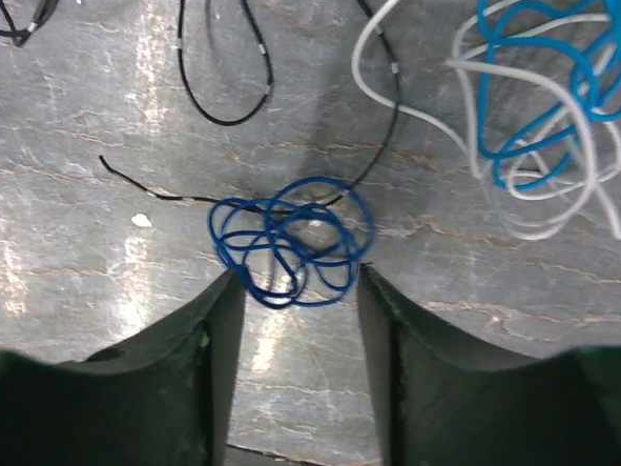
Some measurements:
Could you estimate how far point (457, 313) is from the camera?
183 mm
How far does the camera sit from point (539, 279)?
170 mm
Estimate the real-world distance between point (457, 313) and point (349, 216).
71 mm
